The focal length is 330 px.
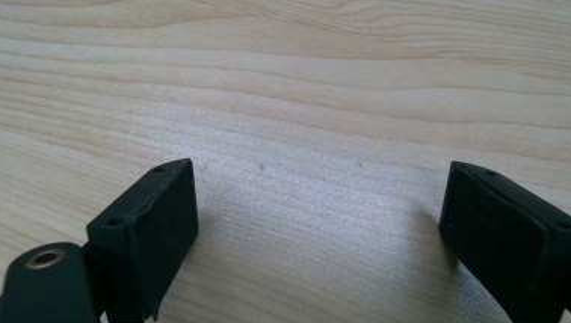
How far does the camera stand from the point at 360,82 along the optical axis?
13.0 cm

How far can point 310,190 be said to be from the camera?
10.8 centimetres

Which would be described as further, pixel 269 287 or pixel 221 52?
pixel 221 52

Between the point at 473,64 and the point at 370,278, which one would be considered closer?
the point at 370,278

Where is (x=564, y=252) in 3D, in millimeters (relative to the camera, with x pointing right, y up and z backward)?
(52, -17, -59)

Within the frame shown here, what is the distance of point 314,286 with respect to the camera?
9.4cm

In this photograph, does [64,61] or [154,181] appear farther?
[64,61]

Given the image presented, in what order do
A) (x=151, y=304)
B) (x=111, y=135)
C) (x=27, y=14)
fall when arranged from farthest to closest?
1. (x=27, y=14)
2. (x=111, y=135)
3. (x=151, y=304)

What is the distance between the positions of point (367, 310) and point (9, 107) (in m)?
0.147

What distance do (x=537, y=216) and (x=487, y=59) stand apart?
0.318 feet

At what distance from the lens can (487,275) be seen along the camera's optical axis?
74mm

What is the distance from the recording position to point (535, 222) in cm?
6.1

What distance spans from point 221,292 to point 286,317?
0.065 ft

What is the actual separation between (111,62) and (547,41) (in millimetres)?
186

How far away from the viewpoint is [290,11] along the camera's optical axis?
151 millimetres

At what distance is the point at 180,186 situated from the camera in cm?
8.1

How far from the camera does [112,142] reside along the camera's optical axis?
118 millimetres

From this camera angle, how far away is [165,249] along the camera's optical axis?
0.073m

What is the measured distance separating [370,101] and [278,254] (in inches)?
2.65

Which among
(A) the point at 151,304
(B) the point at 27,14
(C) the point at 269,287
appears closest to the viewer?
(A) the point at 151,304

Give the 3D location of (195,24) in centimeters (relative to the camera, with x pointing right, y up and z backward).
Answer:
(-4.0, 6.1, -14.7)

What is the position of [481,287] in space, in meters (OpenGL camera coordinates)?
(0.057, -0.037, -0.092)

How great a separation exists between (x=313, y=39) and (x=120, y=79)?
81mm
